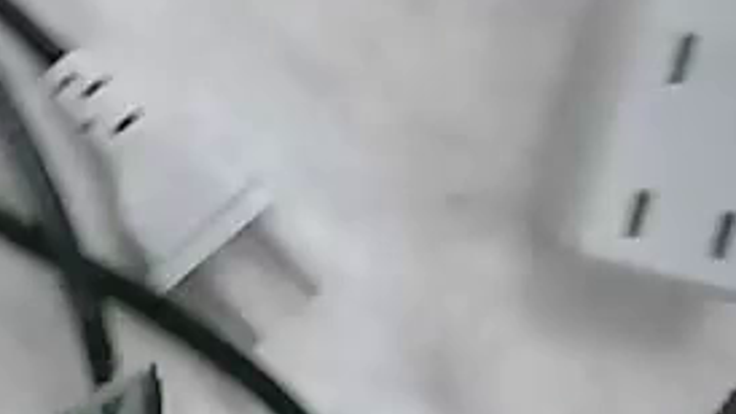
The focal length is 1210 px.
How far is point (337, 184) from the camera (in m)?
0.19
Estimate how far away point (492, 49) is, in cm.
18.1
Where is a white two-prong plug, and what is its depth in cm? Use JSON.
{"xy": [192, 208], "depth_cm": 18.4}
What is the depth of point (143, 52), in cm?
18.8
